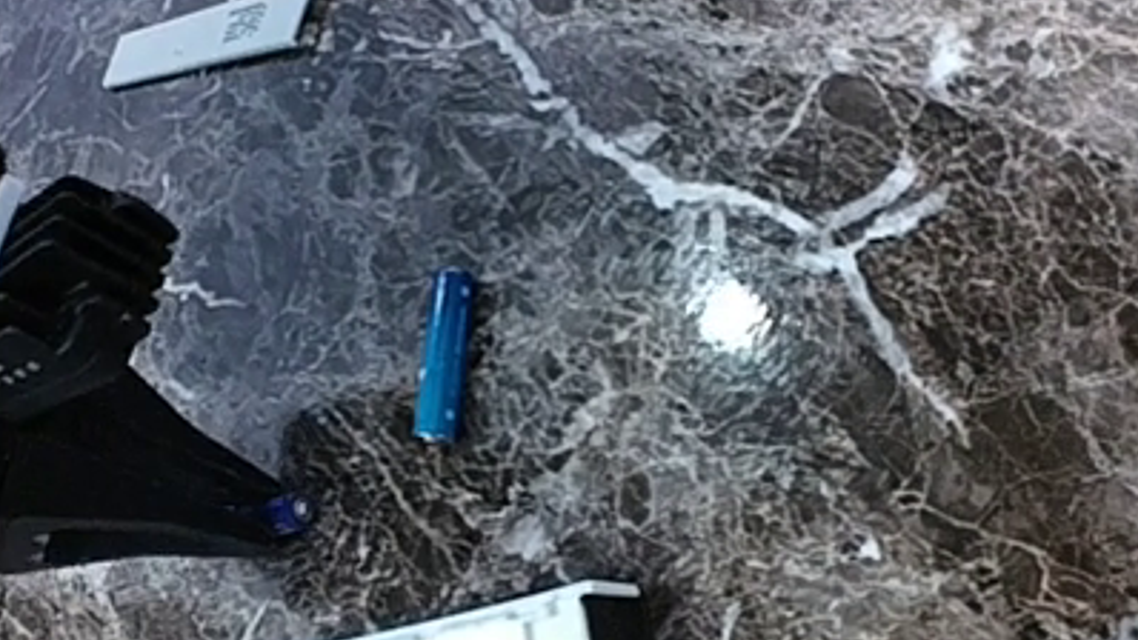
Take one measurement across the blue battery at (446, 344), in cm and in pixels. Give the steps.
True size ≈ 4.3 cm
Edges: (434, 442), (456, 269)
Size in the image = √((456 - 434)² + (442 - 269)²) = 174 px
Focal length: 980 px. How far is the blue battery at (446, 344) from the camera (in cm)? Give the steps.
Depth = focal length · true size / size in the image = 980 · 4.3 / 174 = 24.2 cm
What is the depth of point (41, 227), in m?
0.157
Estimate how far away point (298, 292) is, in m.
0.291
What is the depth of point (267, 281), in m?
0.302
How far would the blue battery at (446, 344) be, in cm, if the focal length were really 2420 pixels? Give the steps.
Depth = focal length · true size / size in the image = 2420 · 4.3 / 174 = 59.8 cm
